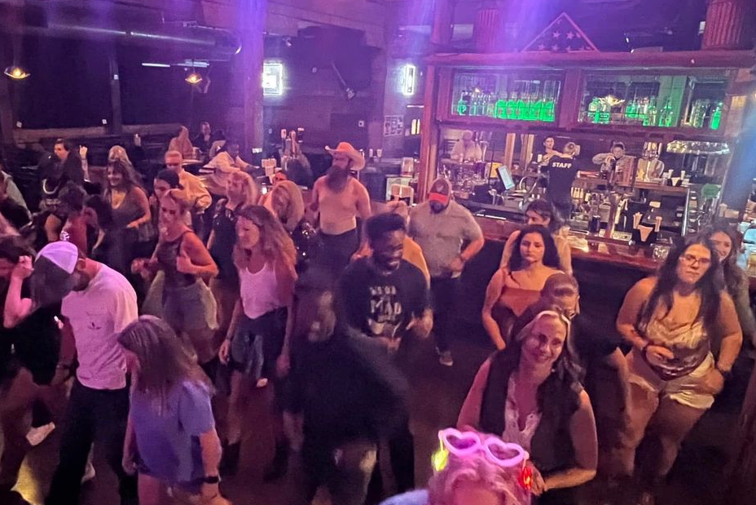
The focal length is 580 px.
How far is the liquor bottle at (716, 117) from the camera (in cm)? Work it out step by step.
Edge pixels: (719, 102), (713, 130)
True span ≈ 22.1 cm
Apparent span = √((719 - 713)² + (130 - 102)²) = 29 px
Distance from the camera = focal length × true span / apparent span = 580 × 22.1 / 29 = 442.0 cm
